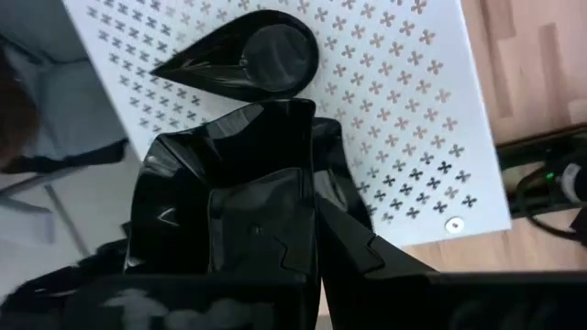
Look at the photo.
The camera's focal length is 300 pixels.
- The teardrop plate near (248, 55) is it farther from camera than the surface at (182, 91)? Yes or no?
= no
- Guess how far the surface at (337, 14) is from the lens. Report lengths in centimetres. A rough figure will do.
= 16
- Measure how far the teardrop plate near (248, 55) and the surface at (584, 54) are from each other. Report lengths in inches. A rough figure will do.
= 12
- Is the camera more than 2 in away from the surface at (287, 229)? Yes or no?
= yes
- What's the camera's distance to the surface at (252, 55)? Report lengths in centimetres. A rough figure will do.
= 17
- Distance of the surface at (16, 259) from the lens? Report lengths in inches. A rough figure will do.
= 61
